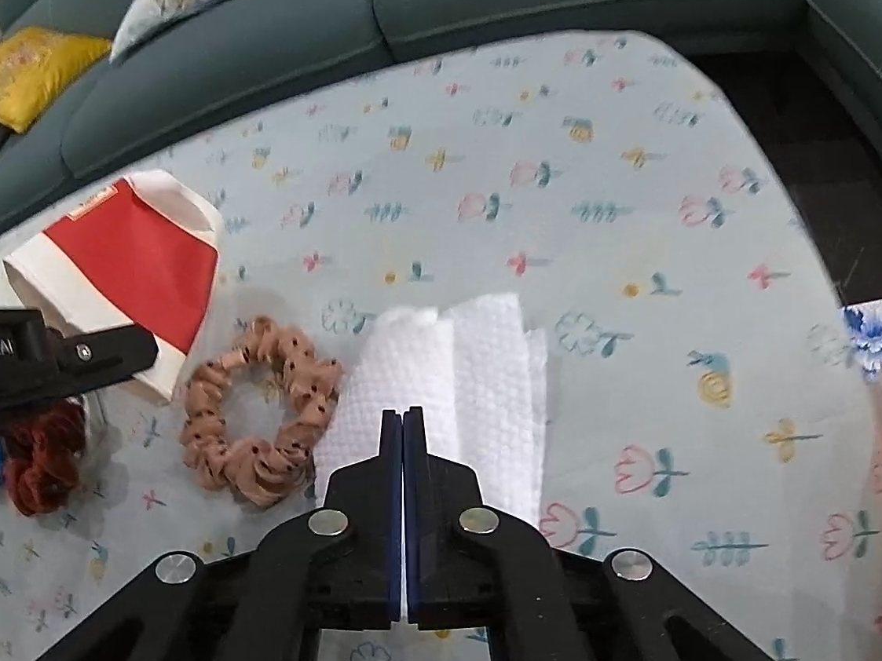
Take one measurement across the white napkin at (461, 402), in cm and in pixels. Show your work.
Physical size ~ 6.7 cm
Opposite edges: (342, 391), (545, 411)
Apparent size = sqrt((545 - 342)**2 + (411 - 391)**2) = 204 px
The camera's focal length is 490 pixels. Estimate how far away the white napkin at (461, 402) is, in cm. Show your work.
Depth = focal length * physical size / apparent size = 490 * 6.7 / 204 = 16.1 cm
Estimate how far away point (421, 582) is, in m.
0.07
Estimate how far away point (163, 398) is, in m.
0.17
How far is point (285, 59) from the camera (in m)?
0.64
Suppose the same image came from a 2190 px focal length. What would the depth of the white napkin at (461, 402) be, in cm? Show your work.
Depth = focal length * physical size / apparent size = 2190 * 6.7 / 204 = 71.9 cm
